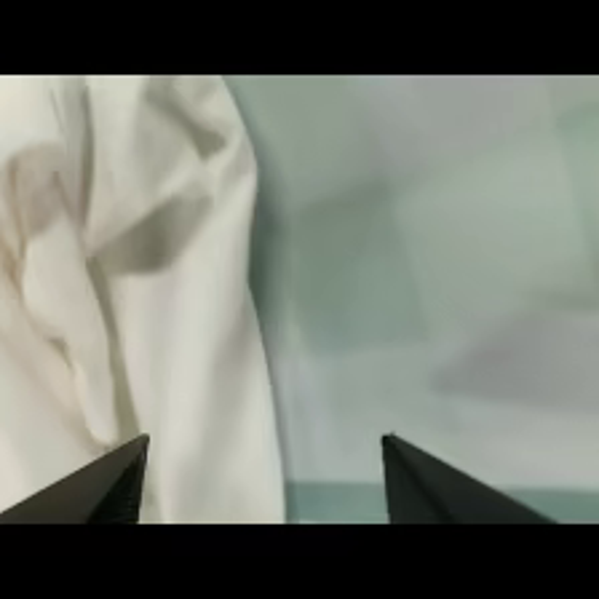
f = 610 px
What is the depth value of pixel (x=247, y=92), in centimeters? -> around 17.1 centimeters
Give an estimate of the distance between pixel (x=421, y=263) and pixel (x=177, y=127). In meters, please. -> around 0.082 meters
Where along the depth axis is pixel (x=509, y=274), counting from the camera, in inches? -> around 5.9 inches
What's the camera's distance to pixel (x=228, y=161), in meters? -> around 0.180 meters
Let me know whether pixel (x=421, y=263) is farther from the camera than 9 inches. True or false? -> false
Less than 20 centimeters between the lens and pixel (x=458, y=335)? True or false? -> true
